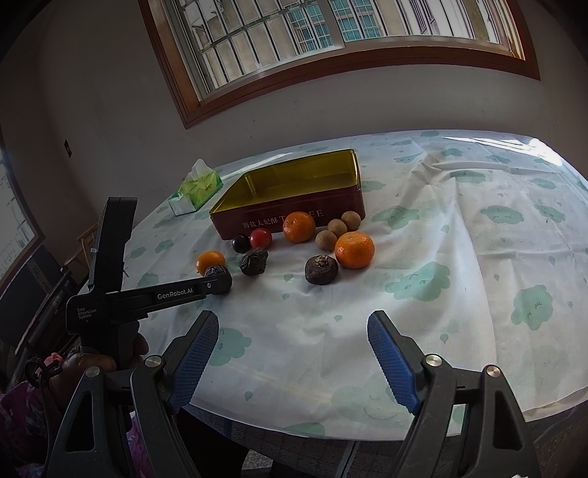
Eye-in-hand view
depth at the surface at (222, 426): 0.150 m
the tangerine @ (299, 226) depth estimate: 0.285 m
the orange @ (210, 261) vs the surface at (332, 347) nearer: The surface at (332, 347)
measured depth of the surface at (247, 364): 0.181 m
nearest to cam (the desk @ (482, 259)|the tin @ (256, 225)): The desk
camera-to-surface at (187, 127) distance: 0.940 m
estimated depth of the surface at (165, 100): 0.874 m
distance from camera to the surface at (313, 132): 0.801 m
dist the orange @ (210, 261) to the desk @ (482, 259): 0.325 m
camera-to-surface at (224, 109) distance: 0.835 m
